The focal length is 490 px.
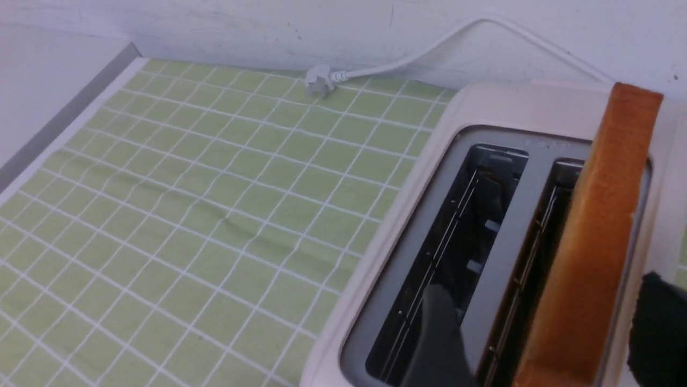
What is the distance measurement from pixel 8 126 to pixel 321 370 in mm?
867

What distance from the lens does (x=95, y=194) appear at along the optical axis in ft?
2.022

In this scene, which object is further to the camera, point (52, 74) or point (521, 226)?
point (52, 74)

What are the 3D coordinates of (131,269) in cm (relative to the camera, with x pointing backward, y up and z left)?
(-51.2, -7.0, 23.2)

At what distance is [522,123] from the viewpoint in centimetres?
26.5

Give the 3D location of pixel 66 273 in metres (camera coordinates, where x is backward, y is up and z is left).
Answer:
(-0.539, -0.079, 0.316)

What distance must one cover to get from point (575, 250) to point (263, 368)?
307 millimetres

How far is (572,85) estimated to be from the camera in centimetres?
27.5

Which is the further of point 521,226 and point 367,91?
point 367,91

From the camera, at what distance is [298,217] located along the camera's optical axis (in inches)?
19.29

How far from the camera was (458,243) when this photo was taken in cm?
26.2

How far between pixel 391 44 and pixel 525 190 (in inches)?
14.40

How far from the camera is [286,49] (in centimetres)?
66.9

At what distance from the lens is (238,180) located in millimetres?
552

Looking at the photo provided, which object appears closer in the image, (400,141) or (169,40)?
(400,141)

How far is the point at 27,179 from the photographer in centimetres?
68.5

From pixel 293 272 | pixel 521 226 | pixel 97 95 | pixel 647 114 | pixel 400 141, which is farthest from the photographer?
pixel 97 95

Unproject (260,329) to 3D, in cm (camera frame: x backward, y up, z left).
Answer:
(-42.1, -11.0, 8.1)

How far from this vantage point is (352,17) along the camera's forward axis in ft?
1.841

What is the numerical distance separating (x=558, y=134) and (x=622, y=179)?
0.094 meters

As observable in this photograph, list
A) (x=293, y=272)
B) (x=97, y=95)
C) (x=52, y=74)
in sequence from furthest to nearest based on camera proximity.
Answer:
(x=52, y=74), (x=97, y=95), (x=293, y=272)

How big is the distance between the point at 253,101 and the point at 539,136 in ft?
1.515

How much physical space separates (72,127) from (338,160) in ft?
1.530
